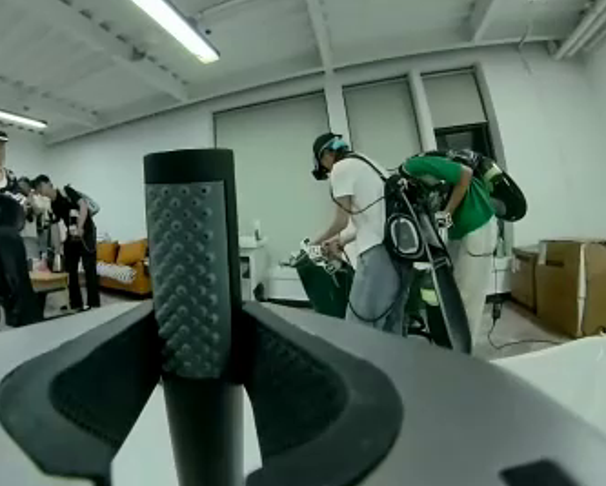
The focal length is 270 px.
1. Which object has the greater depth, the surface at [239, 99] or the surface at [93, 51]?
Looking at the surface at [239, 99] and the surface at [93, 51], the one further back is the surface at [239, 99].
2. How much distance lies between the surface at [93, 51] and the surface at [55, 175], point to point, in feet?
Straight-line distance, the surface at [93, 51] to the surface at [55, 175]: 11.7 ft.
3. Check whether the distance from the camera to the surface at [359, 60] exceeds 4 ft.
Yes
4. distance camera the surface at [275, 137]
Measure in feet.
In camera coordinates, the surface at [275, 137] has a depth of 11.3 ft.
